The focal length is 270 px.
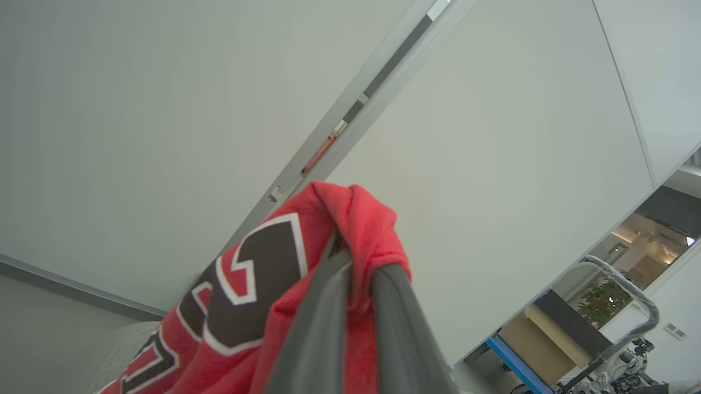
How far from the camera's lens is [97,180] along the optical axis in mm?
475

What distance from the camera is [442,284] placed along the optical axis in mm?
813

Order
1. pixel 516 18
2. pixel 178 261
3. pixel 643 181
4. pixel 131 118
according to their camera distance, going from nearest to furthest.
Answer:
pixel 131 118 → pixel 516 18 → pixel 178 261 → pixel 643 181

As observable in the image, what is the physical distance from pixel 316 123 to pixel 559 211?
0.769m

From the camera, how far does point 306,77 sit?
48.4 centimetres

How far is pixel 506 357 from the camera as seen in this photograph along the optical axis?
135.2 cm

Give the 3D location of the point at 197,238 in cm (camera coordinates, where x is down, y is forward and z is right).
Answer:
(9.0, 57.3, -32.5)

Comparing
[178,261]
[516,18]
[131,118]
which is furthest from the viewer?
[178,261]

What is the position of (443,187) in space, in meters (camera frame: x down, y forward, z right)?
(-0.021, 0.660, 0.230)

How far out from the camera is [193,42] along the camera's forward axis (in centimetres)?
41.8

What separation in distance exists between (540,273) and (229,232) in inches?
38.82

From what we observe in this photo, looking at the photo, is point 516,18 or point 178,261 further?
point 178,261

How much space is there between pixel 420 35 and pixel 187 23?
1.286ft

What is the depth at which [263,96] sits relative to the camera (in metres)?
0.481

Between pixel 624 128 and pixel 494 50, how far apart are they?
52.7 centimetres

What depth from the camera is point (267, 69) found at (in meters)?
0.462

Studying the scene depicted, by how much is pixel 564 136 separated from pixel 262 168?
0.734 meters

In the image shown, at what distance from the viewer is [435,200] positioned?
26.40 inches

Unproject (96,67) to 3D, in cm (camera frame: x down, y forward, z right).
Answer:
(-20.2, 40.1, -39.4)

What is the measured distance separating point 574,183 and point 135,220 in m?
1.104

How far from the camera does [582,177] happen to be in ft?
2.495

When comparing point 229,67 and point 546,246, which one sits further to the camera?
point 546,246

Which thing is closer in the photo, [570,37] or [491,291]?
[570,37]
